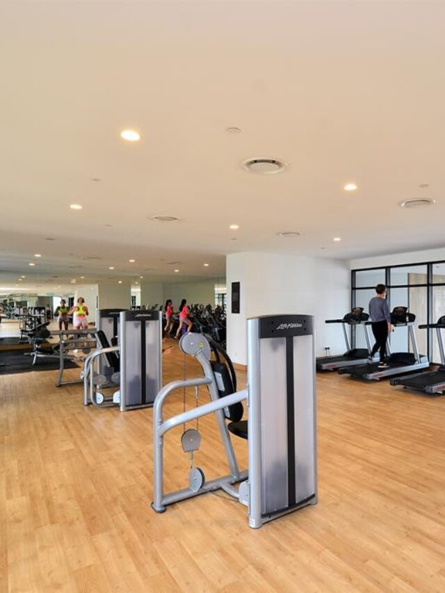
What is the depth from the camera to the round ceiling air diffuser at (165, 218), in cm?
485.5
